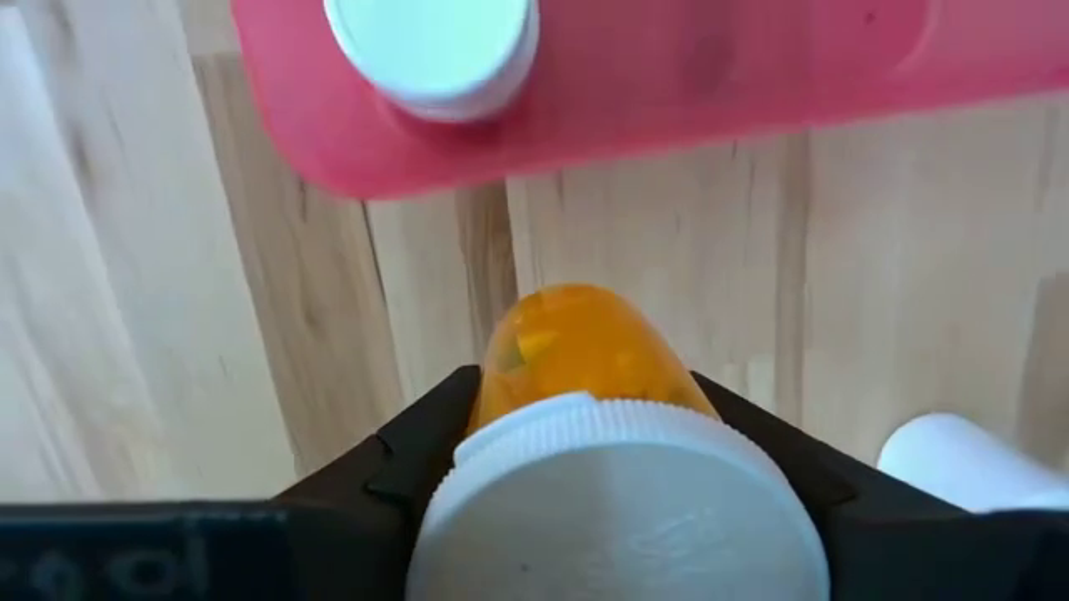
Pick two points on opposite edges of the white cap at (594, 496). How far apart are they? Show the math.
Real span: about 3.9 cm
Opposite edges: (433, 496), (795, 496)
Span in the image = 795 - 433 = 362 px
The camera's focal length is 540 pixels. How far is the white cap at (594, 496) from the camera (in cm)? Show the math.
Distance from the camera = focal length * real span / span in the image = 540 * 3.9 / 362 = 5.8 cm
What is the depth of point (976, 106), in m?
0.172
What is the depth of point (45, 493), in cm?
20.1
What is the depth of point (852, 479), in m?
0.065
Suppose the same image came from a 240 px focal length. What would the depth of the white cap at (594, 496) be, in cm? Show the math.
Distance from the camera = focal length * real span / span in the image = 240 * 3.9 / 362 = 2.6 cm
